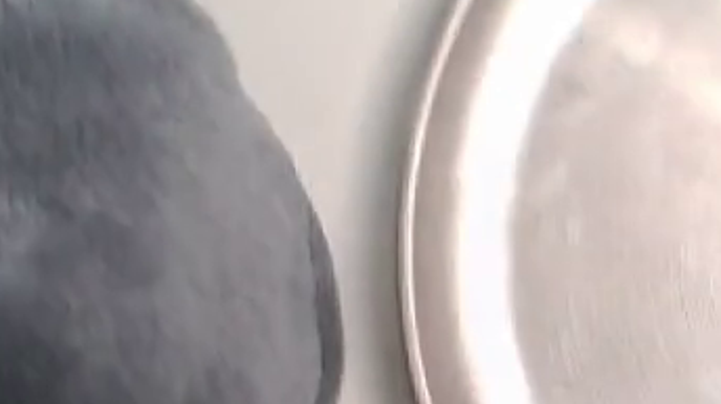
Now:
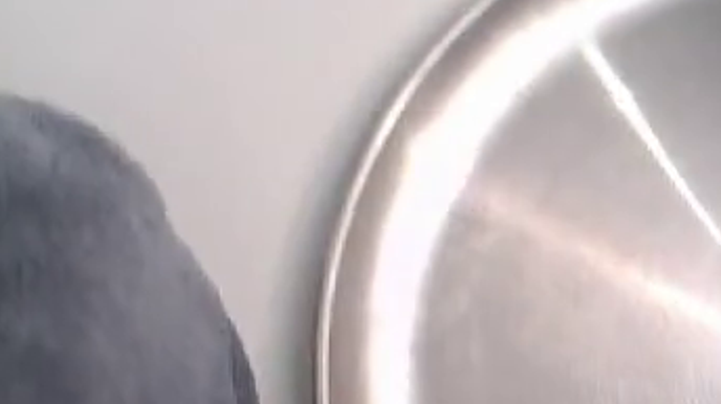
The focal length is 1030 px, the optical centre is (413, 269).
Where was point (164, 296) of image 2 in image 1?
[238, 164]
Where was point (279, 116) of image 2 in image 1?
out of view
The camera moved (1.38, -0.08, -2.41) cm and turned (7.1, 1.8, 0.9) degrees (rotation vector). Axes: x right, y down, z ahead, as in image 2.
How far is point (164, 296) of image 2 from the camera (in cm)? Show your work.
Match in image 1: (238, 164)
Lens distortion: small
Corrected for the turn = (238, 164) rotated by (-7.1, -1.8, -0.9) degrees = (205, 295)
Shift in x = 205 - 164 = 41 px
Pixels from centre = 205 - 413 = -208 px
Depth = (focal length * move right - pixels from centre * move ahead) / shift = (1030 * 1.38 - (-208) * (-2.41)) / 41 = (1421.4 - 501.28) / 41 = 920.12 / 41 = 22.4 cm
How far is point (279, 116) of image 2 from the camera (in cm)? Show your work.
Match in image 1: out of view, so can't triangulate
Depth by eye ~ 29.3 cm
